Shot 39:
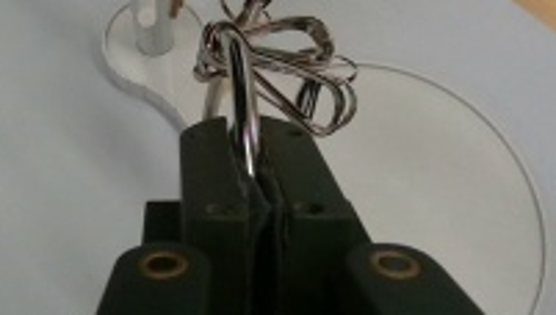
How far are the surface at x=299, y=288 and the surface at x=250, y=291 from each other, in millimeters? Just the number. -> 7
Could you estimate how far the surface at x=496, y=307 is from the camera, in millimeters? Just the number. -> 295
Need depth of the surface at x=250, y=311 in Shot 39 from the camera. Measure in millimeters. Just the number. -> 85
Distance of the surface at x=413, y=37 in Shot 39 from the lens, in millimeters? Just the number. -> 354
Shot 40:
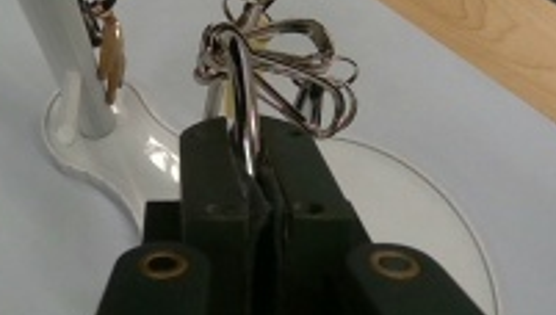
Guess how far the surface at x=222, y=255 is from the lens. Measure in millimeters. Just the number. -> 80
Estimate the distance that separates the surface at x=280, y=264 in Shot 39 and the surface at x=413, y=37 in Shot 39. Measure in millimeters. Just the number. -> 295
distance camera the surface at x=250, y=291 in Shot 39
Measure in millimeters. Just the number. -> 83
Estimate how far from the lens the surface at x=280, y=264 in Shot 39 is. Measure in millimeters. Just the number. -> 81
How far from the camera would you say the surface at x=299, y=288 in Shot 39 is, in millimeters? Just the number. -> 81
